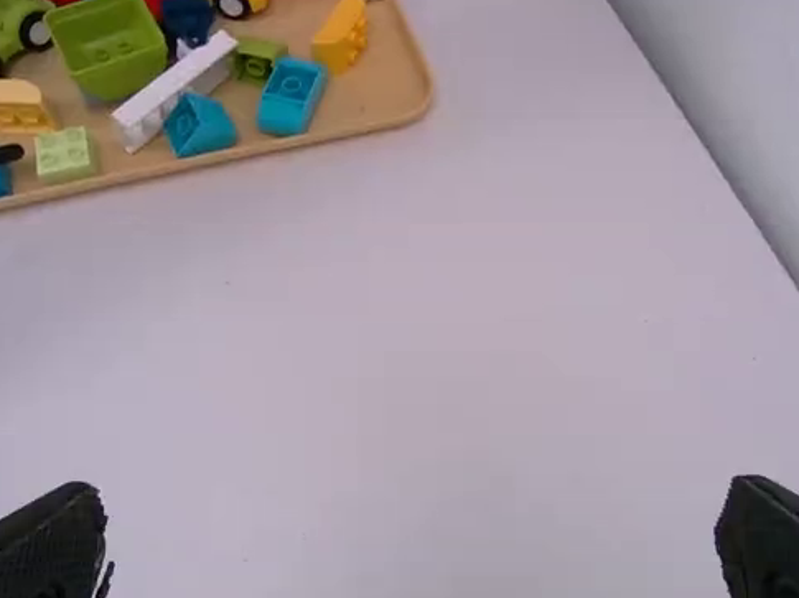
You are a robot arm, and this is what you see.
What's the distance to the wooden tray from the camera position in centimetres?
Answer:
47.2
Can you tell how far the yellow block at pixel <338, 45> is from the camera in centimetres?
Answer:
45.4
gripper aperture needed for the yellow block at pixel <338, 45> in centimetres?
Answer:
3.4
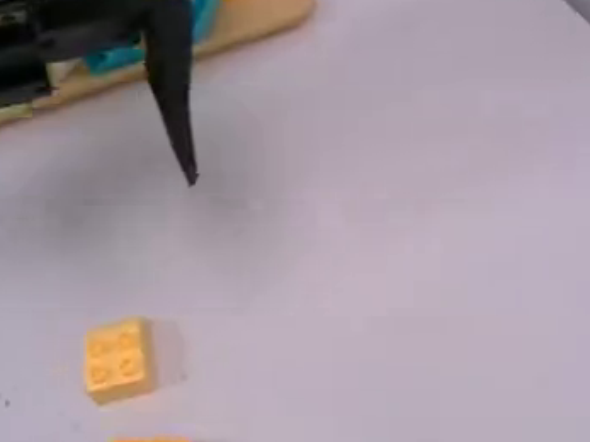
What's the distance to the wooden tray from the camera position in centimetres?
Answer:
54.5
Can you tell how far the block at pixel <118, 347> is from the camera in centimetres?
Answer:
36.4
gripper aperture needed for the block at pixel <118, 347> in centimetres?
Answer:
3.5
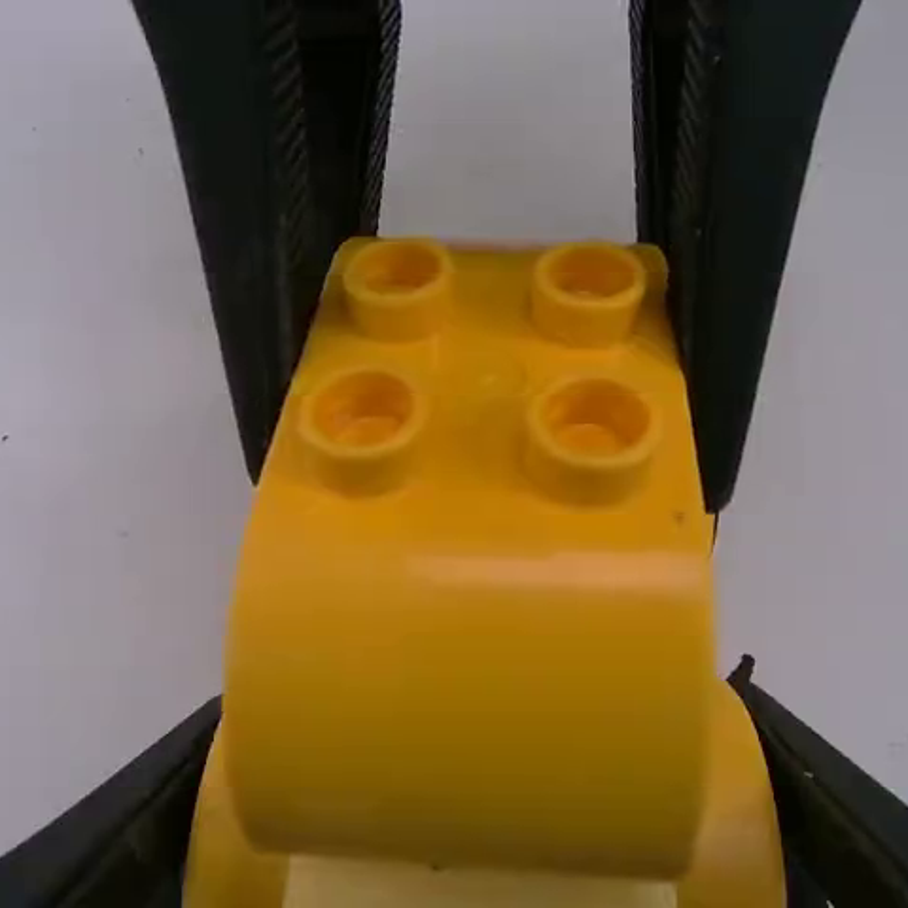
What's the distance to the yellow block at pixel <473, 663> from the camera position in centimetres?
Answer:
5.0
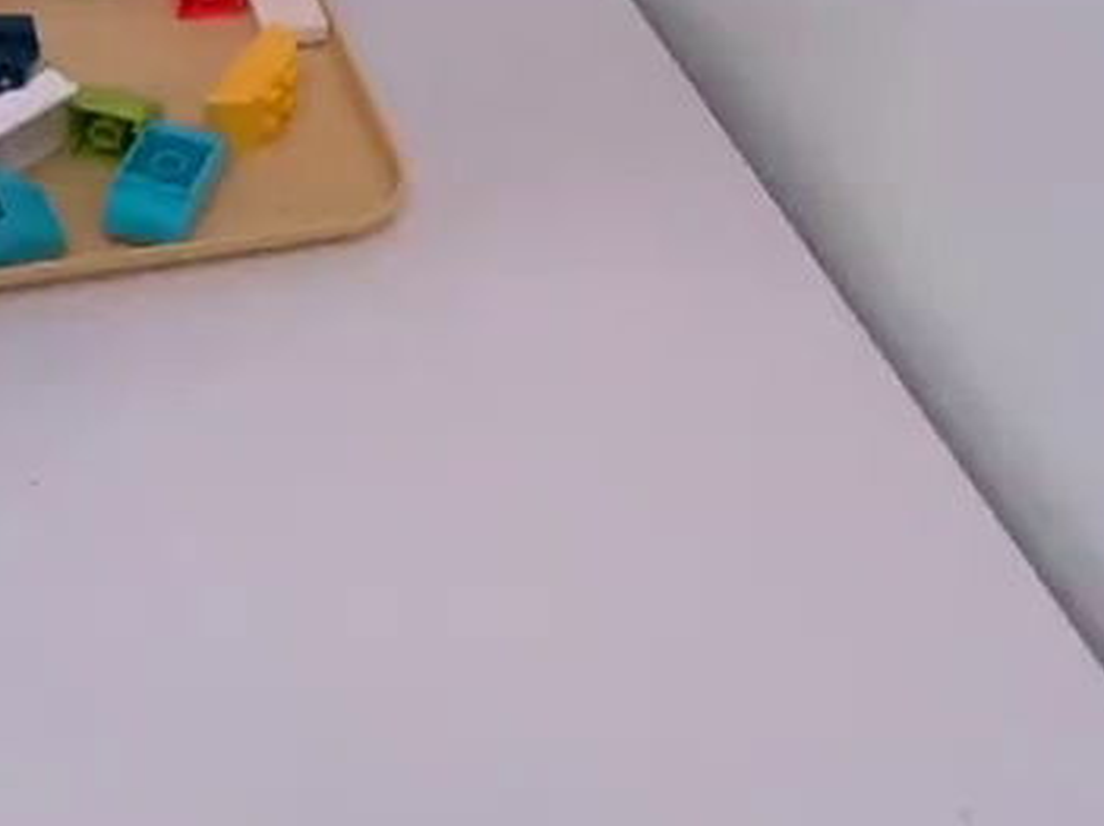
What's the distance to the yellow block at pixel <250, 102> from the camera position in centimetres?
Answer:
53.0
